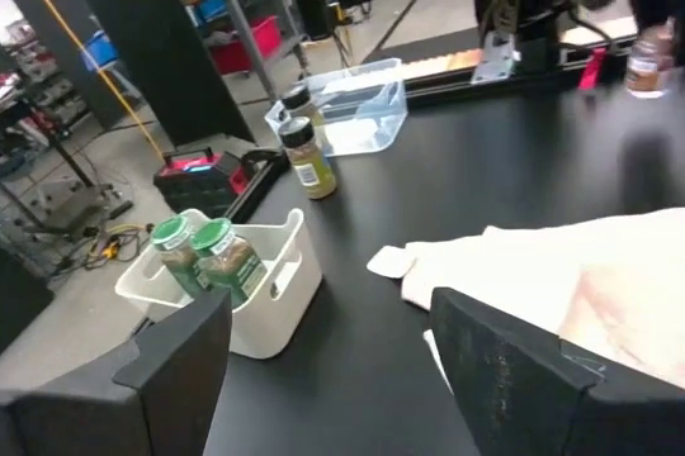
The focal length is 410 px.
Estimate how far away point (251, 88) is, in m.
3.528
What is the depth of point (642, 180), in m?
0.375
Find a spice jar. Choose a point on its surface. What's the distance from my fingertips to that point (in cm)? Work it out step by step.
Where the fingertips would meet: pixel (333, 303), depth ≈ 11.0 cm
Spice jar: pixel (296, 132), depth ≈ 51.0 cm
Ahead = object depth − fingertip depth = 51.0 − 11.0 = 40.0 cm
Right of the fingertips ≈ -0.9 cm
Down from the fingertips ≈ -14.3 cm
Total distance = √(ahead² + right² + down²) = √(40.0² + (-0.9)² + (-14.3)²) = 42.5 cm
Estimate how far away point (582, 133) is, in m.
0.454
